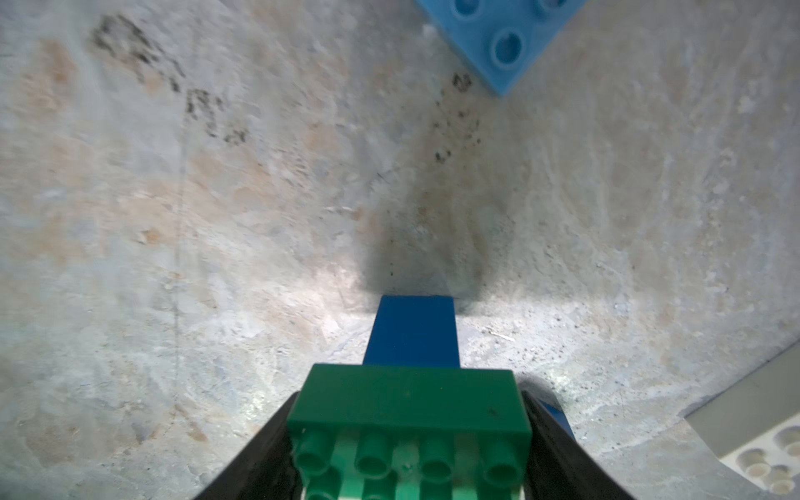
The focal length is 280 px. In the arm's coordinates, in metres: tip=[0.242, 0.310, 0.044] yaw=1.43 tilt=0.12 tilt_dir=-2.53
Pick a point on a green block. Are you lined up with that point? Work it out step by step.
Green block: at (411, 376)
Where the gripper would land: (409, 406)
Gap right in the image ≈ 0.002 m
Gap up in the image ≈ 0.022 m
Image right, in the arm's axes = (cos(yaw), sin(yaw)) = (cos(1.43), sin(1.43)) = (0.140, 0.990)
Image up, in the arm's axes = (-sin(yaw), cos(yaw)) = (-0.990, 0.140)
Move = gap right × image right + gap up × image up = 0.002 × (0.140, 0.990) + 0.022 × (-0.990, 0.140) = (-0.021, 0.005) m
New position = tip + move = (0.242, 0.310) + (-0.021, 0.005) = (0.221, 0.315) m
Distance to move = √((-0.021)² + 0.005²) = 0.022 m
Lined up (within 0.02 m)? 0.022 ≥ 0.02, so no
